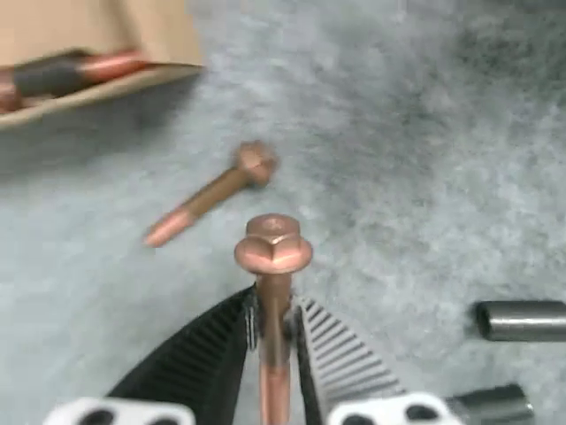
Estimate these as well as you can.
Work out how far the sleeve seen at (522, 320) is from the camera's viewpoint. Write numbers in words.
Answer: Eighteen centimetres
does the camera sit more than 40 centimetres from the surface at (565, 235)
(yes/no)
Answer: No
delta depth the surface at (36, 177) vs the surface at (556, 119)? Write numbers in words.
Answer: Five centimetres
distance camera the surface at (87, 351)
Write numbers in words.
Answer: Twenty-five centimetres
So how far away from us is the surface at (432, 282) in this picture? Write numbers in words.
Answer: Nineteen centimetres
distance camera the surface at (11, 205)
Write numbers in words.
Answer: Twenty-one centimetres
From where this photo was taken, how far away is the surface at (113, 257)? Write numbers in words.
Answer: Twenty-one centimetres
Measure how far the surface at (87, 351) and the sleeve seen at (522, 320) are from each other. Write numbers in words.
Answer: Twenty-four centimetres
